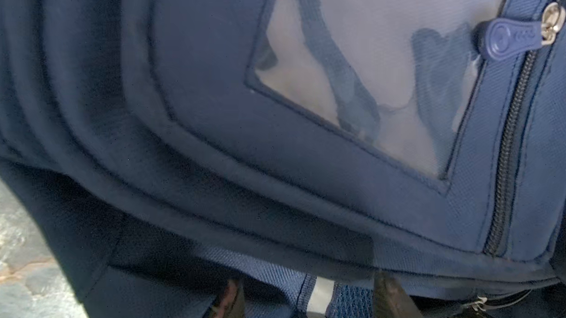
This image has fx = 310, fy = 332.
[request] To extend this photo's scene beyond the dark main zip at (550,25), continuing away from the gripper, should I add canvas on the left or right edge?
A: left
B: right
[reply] B
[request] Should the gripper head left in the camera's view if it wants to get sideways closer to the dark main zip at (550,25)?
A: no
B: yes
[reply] A
